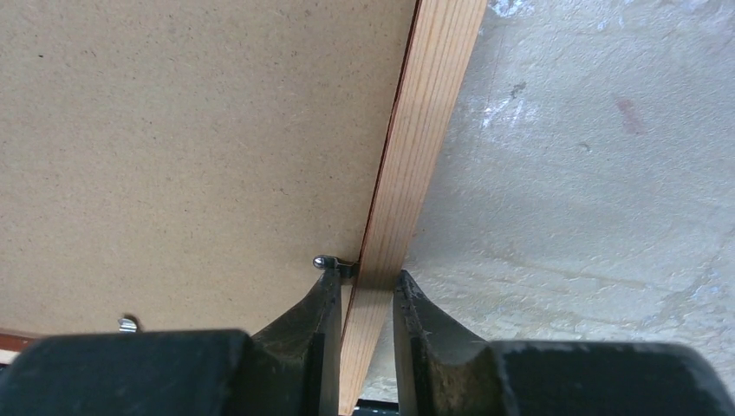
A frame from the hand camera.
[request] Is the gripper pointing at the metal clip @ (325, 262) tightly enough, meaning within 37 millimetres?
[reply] Yes.
